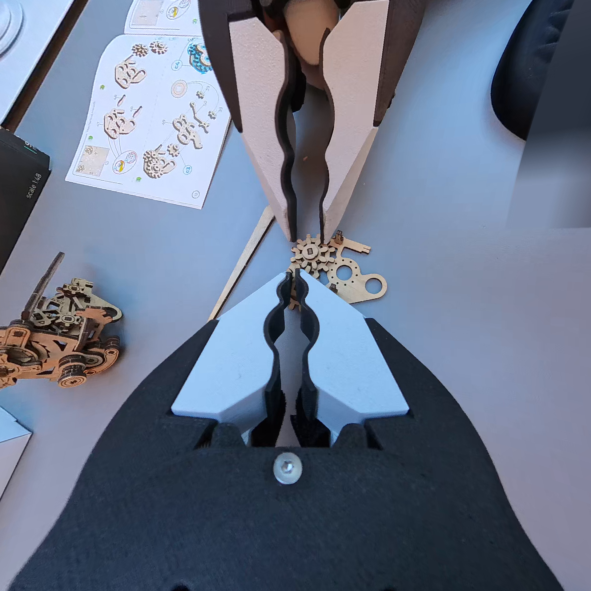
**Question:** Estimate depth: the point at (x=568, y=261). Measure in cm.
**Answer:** approx. 13.9 centimetres

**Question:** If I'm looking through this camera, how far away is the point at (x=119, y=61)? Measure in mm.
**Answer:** approx. 221 millimetres

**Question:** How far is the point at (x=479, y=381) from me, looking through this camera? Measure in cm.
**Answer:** approx. 13.8 centimetres

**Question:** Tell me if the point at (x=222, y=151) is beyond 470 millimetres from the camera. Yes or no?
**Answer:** no

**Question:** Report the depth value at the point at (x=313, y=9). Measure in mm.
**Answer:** approx. 111 millimetres

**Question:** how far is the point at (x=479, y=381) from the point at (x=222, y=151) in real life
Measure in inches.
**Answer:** approx. 9.2 inches

